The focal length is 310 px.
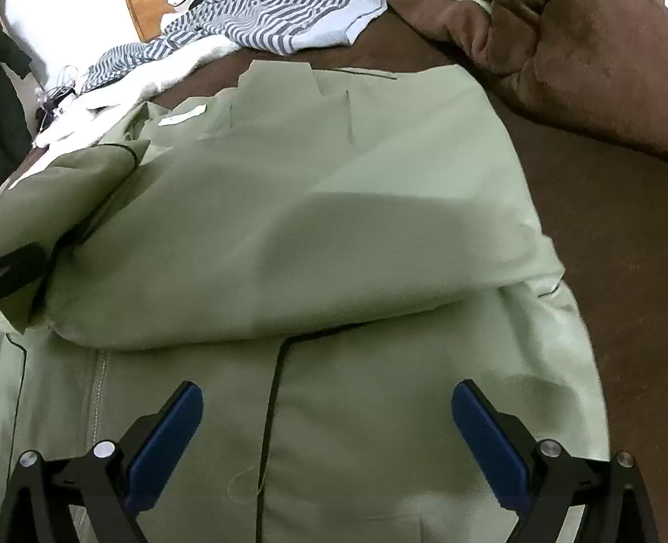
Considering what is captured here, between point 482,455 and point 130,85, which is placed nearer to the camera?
point 482,455

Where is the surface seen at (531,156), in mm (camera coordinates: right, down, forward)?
(147, -89, 188)

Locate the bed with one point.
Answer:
(632, 261)

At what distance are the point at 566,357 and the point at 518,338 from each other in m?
0.025

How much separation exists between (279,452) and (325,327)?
2.31 inches

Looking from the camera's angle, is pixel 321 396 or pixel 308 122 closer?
pixel 321 396

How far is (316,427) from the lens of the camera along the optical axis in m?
0.116

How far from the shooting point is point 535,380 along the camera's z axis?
0.329 ft

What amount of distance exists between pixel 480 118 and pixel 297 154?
12.8cm

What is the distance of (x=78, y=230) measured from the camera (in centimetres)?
17.4

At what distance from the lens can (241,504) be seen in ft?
0.330

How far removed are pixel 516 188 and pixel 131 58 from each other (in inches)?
31.66

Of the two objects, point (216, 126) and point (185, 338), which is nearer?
point (185, 338)

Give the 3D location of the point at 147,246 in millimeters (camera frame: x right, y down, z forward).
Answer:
(-113, -17, 165)

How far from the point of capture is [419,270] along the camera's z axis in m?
0.131

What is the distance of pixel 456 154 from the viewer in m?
0.163

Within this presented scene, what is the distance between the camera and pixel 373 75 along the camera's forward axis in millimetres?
255

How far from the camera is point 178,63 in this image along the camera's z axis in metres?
0.393
